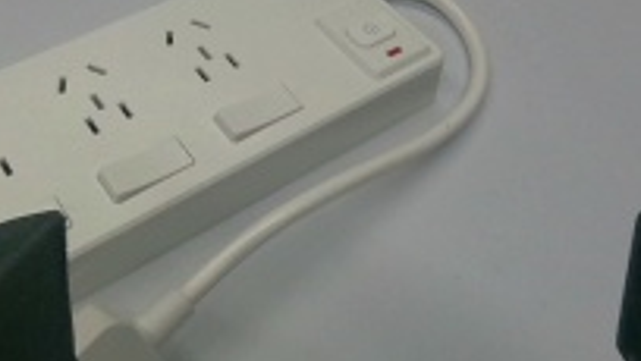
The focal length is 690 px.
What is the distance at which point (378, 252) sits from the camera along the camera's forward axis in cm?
23.8

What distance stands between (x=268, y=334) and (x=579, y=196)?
128mm

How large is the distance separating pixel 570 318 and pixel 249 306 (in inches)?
4.17

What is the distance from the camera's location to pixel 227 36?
265 mm

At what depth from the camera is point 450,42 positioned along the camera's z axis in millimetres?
309

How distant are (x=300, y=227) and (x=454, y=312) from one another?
6.0 cm

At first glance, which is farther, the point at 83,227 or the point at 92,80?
the point at 92,80

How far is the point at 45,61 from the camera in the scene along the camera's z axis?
25.0 cm

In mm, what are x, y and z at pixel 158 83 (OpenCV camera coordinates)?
(-59, -36, 248)

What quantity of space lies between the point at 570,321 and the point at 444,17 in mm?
154

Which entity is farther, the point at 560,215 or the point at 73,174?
the point at 560,215

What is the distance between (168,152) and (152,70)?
0.040 meters

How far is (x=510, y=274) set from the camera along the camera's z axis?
237mm

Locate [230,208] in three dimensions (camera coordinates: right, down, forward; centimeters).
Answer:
(-3.2, 1.0, 24.0)

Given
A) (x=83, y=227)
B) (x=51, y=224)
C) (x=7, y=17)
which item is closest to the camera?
(x=51, y=224)

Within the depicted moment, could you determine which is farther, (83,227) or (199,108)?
(199,108)

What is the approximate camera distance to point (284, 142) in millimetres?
236

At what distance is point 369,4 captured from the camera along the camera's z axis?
0.927 ft

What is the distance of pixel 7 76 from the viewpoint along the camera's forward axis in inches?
9.59

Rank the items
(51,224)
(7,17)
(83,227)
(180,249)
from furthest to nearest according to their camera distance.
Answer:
(7,17), (180,249), (83,227), (51,224)

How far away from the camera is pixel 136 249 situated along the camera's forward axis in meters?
0.221

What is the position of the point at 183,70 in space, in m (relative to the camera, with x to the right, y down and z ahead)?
(-0.051, -0.041, 0.253)

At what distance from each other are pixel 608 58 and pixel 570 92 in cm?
3.0
